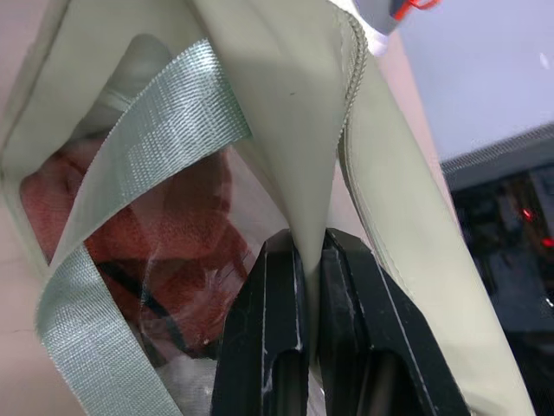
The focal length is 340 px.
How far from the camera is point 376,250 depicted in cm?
11.2

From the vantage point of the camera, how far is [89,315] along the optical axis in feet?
0.33

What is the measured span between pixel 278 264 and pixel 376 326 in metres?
0.02

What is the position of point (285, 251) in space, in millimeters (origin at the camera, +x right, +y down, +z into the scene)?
(3, 9, 73)

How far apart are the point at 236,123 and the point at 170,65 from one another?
0.02 m

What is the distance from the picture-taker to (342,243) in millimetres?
76

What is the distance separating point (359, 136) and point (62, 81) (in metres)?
0.09

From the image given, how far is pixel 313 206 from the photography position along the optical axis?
0.07m

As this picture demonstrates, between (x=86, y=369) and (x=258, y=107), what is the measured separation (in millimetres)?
90

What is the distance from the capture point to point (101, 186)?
78mm

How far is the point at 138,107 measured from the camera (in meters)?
0.07

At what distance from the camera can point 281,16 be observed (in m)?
0.07

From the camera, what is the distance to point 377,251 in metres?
0.11

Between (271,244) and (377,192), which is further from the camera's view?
(377,192)

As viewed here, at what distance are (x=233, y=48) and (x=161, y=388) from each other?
0.336ft

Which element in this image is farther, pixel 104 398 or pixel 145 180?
pixel 104 398

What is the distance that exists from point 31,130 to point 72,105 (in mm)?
23

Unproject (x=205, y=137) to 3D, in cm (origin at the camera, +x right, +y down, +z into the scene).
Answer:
(-1.4, -1.5, 7.1)

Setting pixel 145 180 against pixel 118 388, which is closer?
pixel 145 180

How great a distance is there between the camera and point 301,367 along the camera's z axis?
6.0 cm

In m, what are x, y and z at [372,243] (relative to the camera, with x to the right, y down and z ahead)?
(0.033, 0.012, 0.113)
